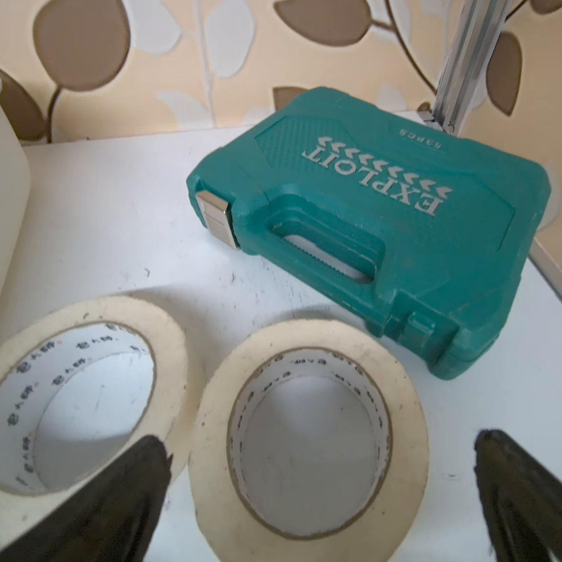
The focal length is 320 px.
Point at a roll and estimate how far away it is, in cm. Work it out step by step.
Position in the image: (406, 404)
Edges: (192, 440), (428, 440)
Size in pixels = 428 − 192 = 236 px
Actual size ≈ 11.2 cm
Depth = focal length × actual size ÷ size in pixels = 320 × 11.2 ÷ 236 = 15.2 cm
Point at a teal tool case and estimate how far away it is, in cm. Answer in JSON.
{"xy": [370, 214], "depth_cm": 21.8}
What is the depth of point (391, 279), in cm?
18.9
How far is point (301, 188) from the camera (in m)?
0.236
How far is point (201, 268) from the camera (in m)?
0.255
